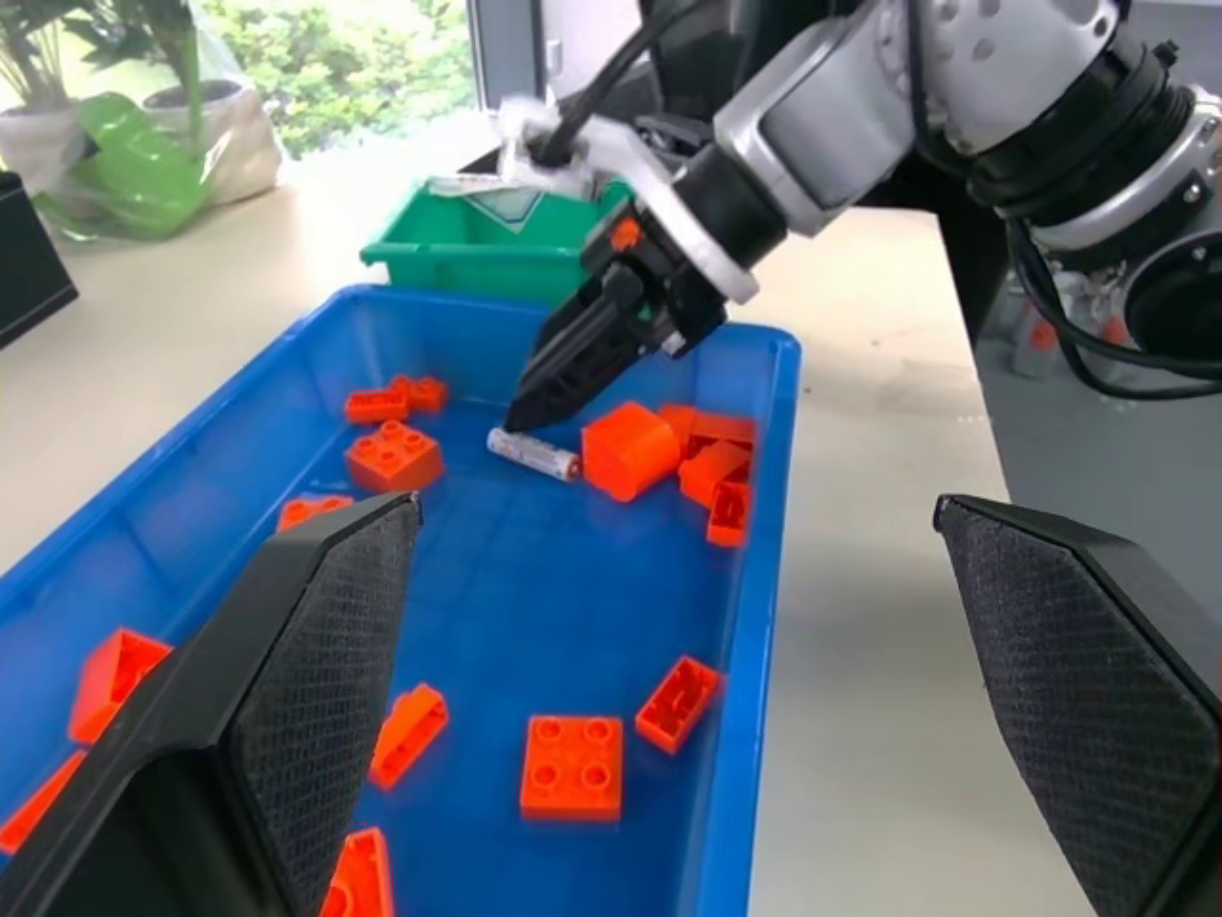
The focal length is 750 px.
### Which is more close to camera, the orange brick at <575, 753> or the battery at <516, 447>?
The orange brick

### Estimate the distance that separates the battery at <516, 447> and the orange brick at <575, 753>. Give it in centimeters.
15.2 centimeters

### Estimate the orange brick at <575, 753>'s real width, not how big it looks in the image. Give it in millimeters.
29 millimeters

